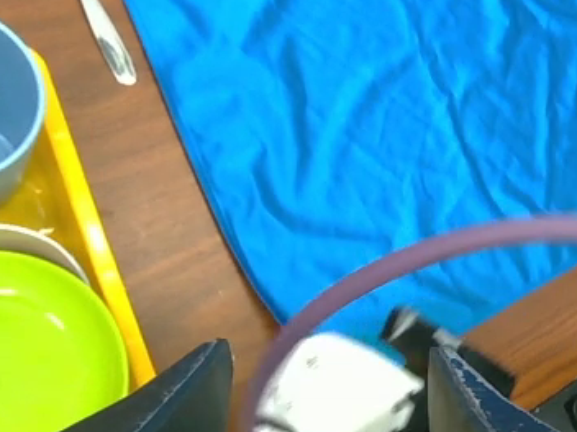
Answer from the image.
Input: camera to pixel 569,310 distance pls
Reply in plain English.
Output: 57.0 cm from the camera.
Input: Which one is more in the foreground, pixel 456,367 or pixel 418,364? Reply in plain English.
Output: Closer: pixel 456,367
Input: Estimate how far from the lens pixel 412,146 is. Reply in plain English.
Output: Depth: 54.5 cm.
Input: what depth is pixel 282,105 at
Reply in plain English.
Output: Roughly 51.1 cm from the viewpoint.
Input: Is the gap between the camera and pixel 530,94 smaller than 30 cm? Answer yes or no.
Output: No.
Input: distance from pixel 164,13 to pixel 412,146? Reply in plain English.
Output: Roughly 22.2 cm in a straight line.
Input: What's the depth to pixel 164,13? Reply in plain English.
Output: I'd estimate 49.3 cm.
